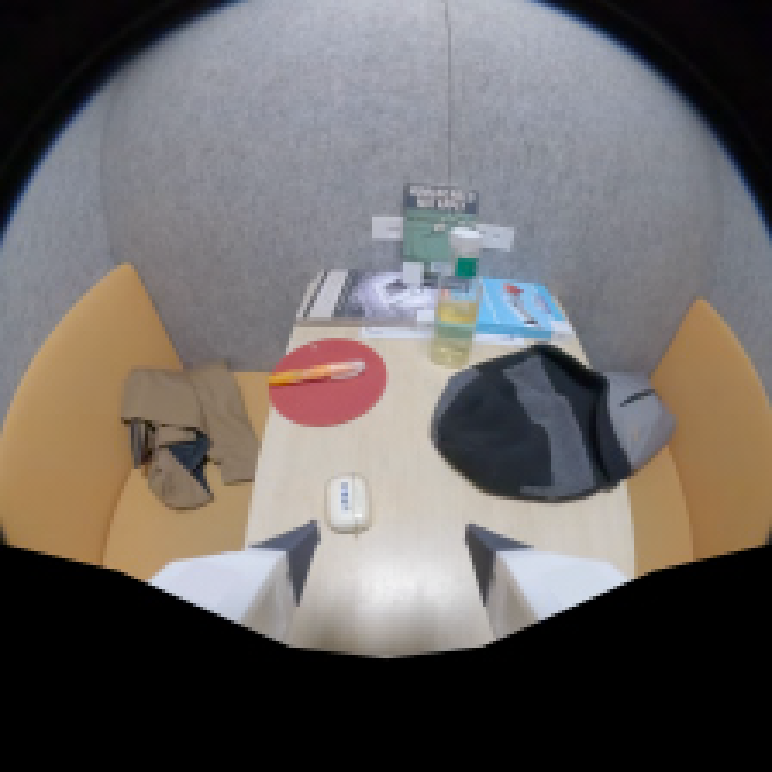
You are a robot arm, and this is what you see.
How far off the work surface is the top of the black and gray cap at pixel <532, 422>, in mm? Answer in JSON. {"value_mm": 55}
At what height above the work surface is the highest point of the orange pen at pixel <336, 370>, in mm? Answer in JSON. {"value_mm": 21}
